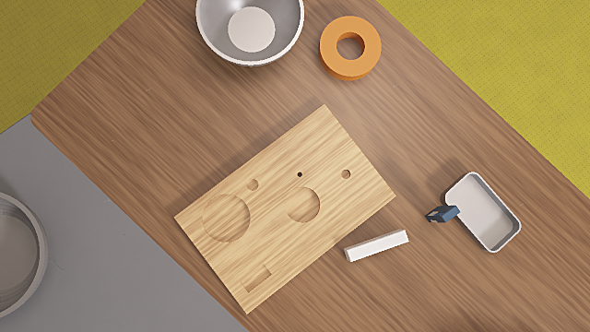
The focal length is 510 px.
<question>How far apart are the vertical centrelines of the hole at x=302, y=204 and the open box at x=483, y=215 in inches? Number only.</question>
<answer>7.8</answer>
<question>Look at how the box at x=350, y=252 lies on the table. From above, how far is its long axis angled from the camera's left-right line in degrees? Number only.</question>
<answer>19</answer>
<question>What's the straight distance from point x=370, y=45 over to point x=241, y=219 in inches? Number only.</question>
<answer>9.4</answer>
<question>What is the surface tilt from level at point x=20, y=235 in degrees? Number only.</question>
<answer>0</answer>
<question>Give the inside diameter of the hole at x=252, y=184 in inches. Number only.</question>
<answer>0.5</answer>
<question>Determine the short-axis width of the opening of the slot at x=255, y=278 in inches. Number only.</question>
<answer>0.6</answer>
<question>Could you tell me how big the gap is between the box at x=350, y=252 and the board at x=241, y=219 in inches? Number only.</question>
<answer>0.4</answer>
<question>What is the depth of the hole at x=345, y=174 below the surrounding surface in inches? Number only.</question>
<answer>0.3</answer>
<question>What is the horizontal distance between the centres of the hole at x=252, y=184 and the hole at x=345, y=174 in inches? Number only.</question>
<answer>4.0</answer>
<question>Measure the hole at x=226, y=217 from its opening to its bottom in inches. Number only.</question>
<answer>0.2</answer>
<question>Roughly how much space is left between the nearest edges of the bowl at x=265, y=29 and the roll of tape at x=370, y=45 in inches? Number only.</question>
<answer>1.2</answer>
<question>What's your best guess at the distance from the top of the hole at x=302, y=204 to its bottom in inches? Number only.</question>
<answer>0.3</answer>
